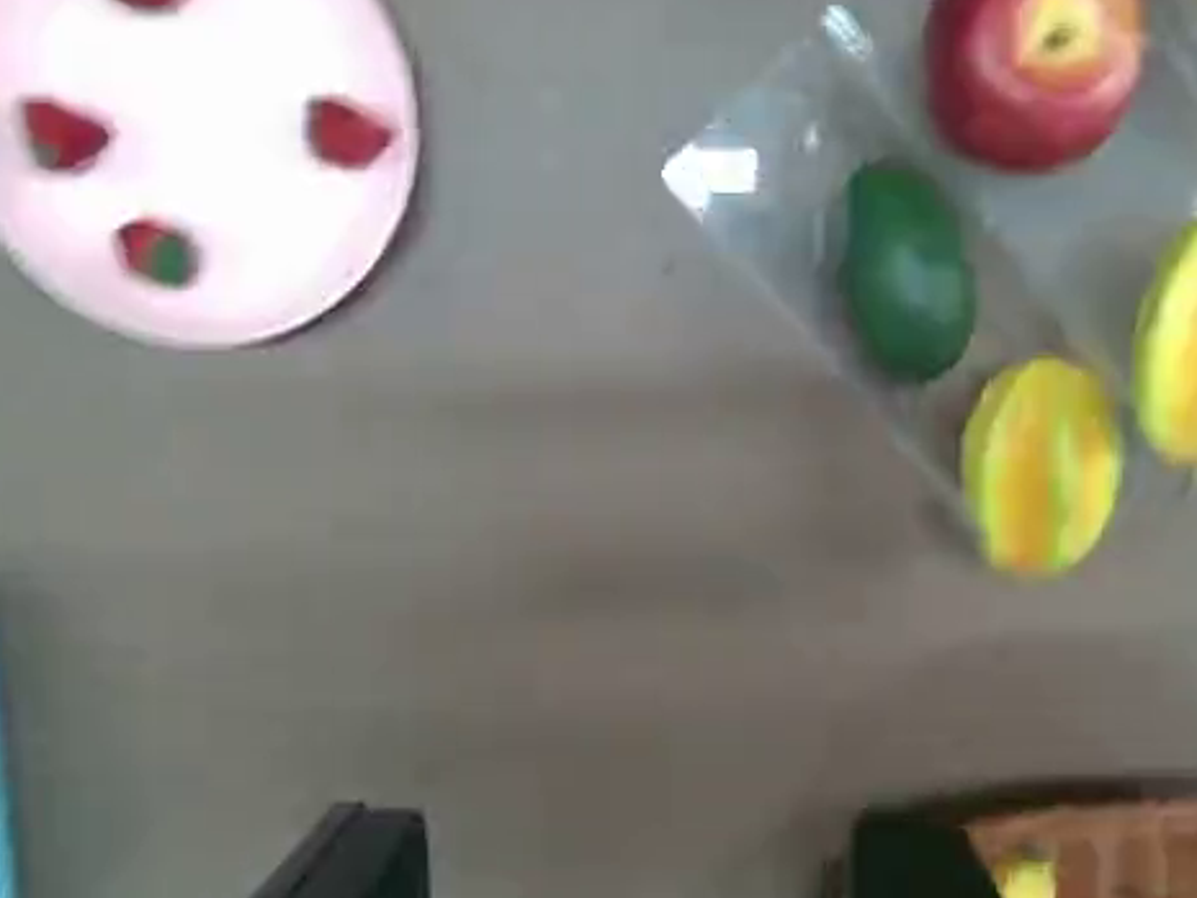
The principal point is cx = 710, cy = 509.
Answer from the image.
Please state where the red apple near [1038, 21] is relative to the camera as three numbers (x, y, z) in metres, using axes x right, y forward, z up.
(0.110, 0.333, 0.164)
